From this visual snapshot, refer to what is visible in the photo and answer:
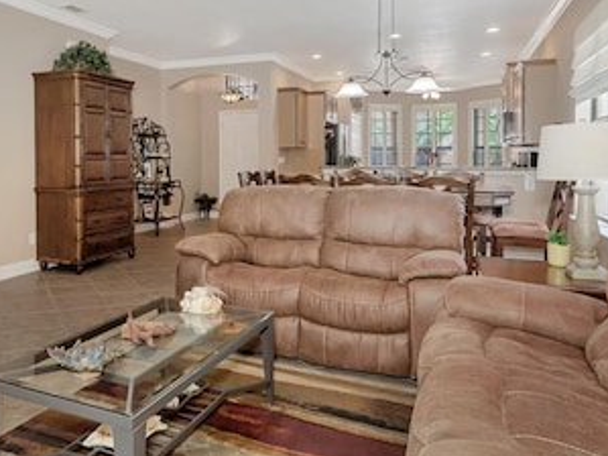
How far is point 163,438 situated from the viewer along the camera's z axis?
7.30 feet

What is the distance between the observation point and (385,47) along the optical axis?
7835 millimetres

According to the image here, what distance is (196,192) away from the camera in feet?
32.4

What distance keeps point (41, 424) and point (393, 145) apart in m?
11.2

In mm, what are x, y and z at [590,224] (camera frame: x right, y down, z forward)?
(1298, -48, 2978)

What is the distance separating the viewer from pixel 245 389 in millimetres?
2640

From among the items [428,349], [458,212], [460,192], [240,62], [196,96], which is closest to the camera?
[428,349]

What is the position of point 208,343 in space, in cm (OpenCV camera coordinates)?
(-42, 48, 231)

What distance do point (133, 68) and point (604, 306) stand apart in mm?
6483

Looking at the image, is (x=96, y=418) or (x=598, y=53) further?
(x=598, y=53)

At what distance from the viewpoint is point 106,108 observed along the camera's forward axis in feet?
17.5

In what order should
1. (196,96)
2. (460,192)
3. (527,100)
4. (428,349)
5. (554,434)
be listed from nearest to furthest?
(554,434)
(428,349)
(460,192)
(527,100)
(196,96)

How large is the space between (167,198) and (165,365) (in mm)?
6997

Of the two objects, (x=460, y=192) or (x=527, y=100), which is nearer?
(x=460, y=192)

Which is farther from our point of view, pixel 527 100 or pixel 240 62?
pixel 240 62

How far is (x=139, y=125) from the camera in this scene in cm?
766

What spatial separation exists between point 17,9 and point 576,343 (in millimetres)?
5043

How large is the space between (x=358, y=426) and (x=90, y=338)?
4.01ft

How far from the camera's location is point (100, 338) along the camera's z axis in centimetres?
217

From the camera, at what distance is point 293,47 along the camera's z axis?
24.8ft

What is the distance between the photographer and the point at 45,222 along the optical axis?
16.7 ft

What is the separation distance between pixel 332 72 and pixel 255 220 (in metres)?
7.14

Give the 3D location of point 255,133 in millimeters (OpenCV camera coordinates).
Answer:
(-969, -1787, 9956)
